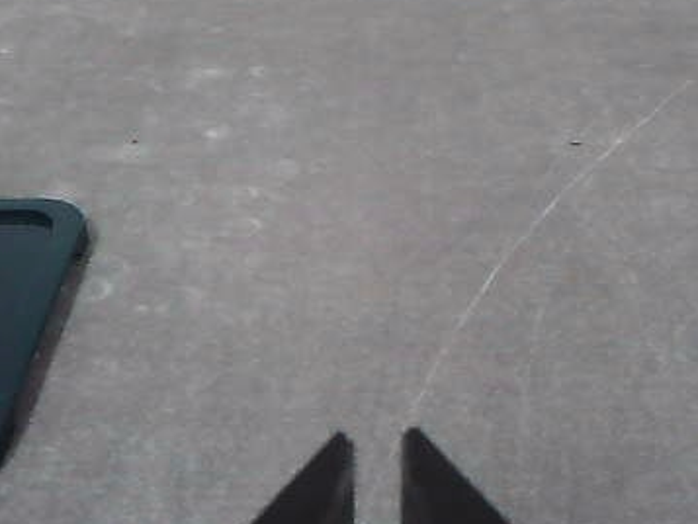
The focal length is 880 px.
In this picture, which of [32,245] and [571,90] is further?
[571,90]

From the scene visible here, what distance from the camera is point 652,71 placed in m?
0.543

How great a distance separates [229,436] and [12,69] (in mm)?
335

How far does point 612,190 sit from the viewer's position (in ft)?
1.372

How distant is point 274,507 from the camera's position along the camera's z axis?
0.099 metres

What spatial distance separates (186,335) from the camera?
327 mm

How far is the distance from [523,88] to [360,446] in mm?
301

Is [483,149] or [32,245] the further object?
[483,149]

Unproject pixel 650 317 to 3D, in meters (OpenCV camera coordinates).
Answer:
(0.116, 0.022, 0.338)

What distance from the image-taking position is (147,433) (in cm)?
28.6

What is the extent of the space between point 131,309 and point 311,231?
0.087m

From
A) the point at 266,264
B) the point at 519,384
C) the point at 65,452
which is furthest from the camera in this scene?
the point at 266,264

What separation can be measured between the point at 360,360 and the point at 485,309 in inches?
2.26

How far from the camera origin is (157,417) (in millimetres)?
292

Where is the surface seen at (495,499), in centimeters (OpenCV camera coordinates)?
(4.4, 7.1, 26.5)

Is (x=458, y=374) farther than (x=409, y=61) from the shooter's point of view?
No

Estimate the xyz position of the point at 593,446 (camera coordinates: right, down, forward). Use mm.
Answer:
(79, 59, 282)

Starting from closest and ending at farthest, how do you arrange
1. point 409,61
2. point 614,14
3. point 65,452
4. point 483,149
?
point 65,452 → point 483,149 → point 409,61 → point 614,14

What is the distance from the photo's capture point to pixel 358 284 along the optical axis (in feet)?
1.161

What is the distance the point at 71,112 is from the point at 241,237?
6.29 inches

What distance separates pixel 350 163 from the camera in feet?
1.441

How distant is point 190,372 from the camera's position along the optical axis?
12.23 inches

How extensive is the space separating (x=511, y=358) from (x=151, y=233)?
0.543 feet
